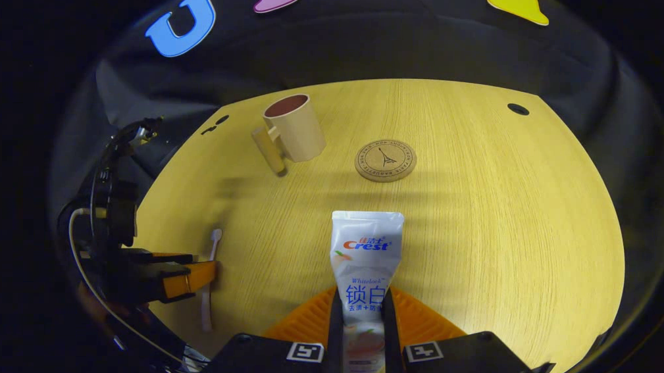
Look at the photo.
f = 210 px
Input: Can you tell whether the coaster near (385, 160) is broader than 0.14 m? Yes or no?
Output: No.
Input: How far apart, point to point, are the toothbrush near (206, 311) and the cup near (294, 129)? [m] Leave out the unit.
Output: 0.341
